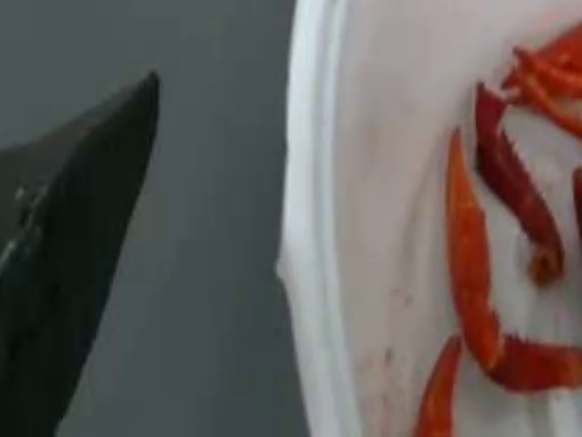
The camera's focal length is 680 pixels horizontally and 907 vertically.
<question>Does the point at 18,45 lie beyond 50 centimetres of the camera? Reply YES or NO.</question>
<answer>NO.</answer>
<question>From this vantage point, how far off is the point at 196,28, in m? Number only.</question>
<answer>0.233</answer>
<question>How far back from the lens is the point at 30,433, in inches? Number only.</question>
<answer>3.8</answer>
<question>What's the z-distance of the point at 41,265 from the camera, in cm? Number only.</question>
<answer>9.6</answer>
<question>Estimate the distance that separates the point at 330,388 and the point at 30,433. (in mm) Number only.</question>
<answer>40</answer>
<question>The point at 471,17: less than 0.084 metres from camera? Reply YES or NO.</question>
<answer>NO.</answer>
